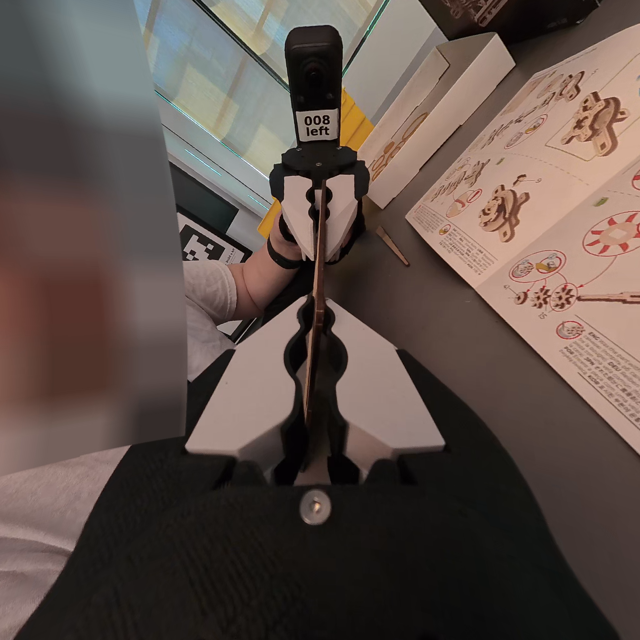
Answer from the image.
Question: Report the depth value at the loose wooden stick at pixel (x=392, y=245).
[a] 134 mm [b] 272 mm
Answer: b

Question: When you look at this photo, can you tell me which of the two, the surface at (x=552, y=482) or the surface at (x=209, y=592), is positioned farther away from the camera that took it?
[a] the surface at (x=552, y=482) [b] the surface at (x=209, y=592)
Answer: a

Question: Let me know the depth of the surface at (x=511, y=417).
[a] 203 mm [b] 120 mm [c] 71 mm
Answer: b

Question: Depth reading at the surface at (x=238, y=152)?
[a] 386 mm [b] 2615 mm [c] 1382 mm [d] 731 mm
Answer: b

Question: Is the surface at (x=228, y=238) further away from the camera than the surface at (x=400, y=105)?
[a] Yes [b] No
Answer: a

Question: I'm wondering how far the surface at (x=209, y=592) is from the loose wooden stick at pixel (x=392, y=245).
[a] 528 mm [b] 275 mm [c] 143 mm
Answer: b

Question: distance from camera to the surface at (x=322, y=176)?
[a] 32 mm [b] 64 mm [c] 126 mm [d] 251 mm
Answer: d

